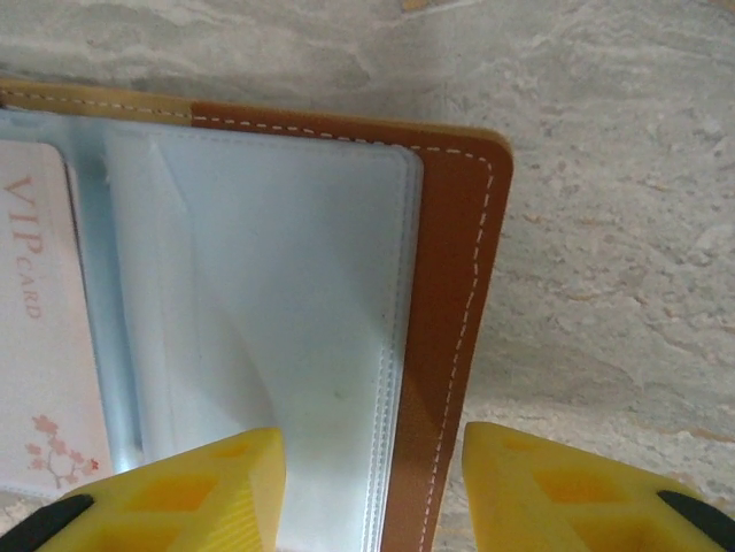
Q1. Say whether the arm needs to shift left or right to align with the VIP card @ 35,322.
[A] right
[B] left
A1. B

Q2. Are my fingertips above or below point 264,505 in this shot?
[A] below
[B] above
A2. B

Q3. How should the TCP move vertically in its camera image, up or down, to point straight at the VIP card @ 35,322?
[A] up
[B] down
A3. A

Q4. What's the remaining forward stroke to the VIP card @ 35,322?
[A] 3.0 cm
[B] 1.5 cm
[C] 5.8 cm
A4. B

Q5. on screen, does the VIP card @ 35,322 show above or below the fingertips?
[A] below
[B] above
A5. B

